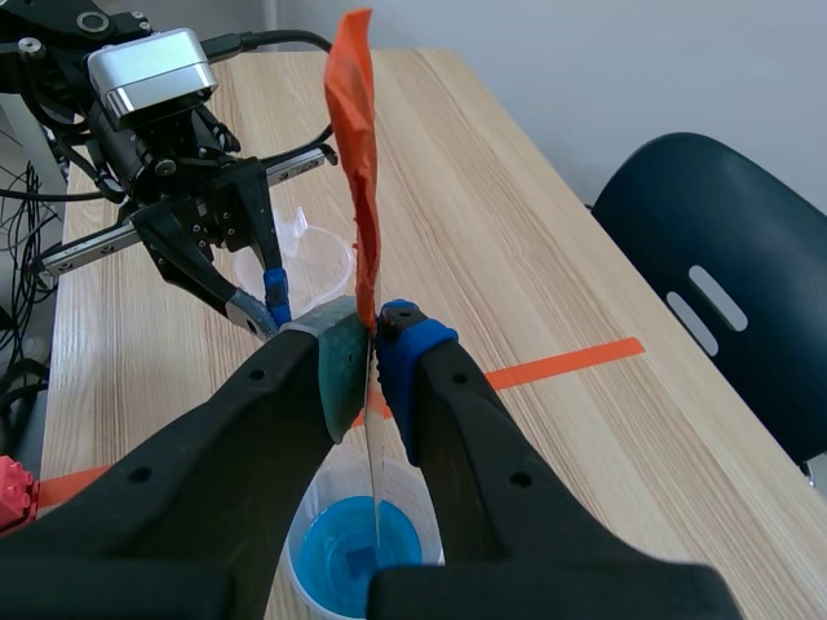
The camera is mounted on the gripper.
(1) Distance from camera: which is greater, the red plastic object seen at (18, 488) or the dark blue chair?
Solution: The dark blue chair.
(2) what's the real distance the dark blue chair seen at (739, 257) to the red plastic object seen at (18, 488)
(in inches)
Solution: Approx. 30.3 inches.
